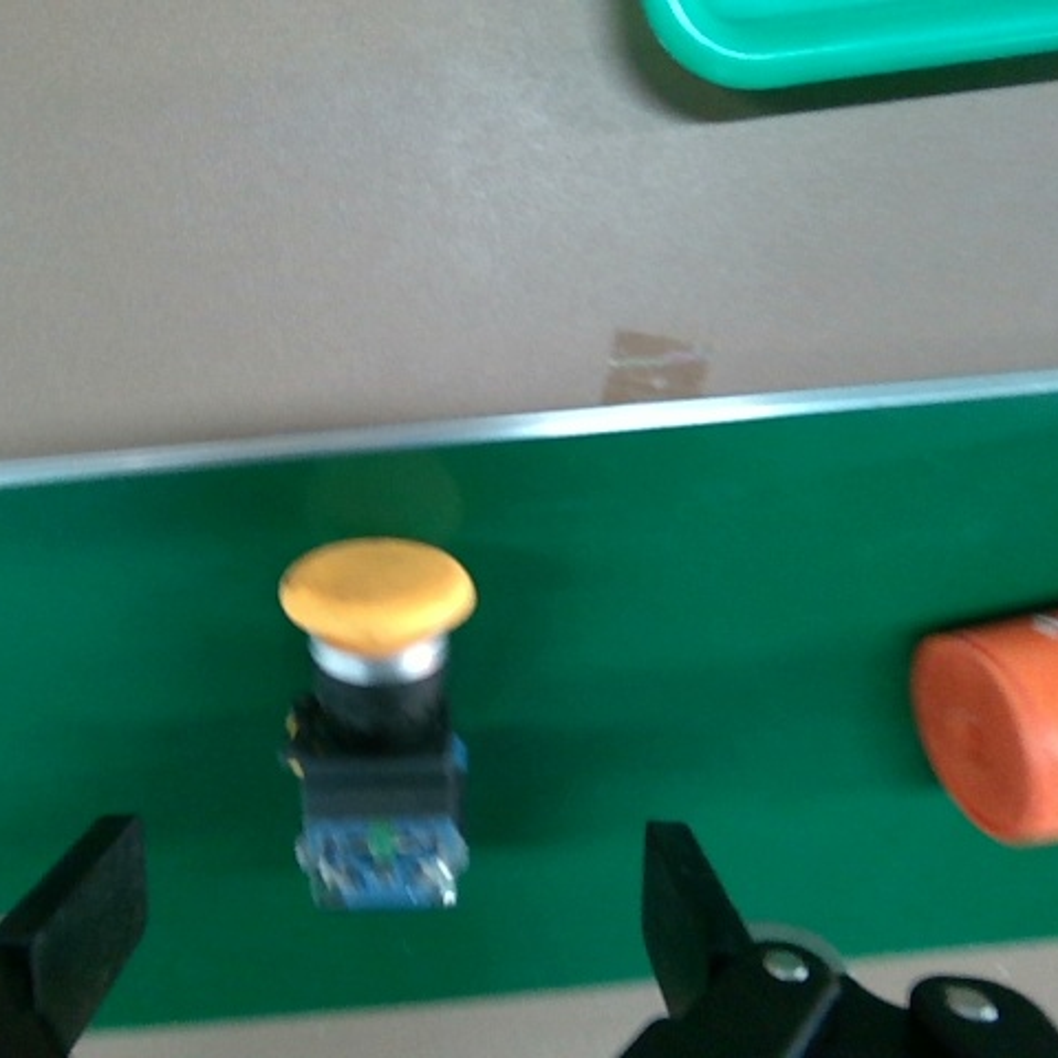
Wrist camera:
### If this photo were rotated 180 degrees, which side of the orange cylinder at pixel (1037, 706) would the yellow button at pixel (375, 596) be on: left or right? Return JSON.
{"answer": "right"}

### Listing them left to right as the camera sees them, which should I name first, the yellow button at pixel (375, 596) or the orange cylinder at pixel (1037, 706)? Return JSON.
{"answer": "the yellow button"}

